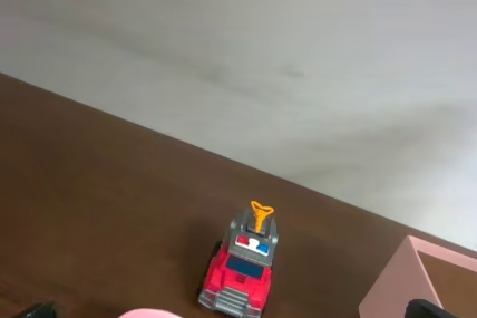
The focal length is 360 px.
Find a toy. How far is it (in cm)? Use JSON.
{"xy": [239, 276], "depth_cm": 31.2}
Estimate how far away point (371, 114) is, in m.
0.564
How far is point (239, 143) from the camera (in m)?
0.625
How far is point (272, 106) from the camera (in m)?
0.588
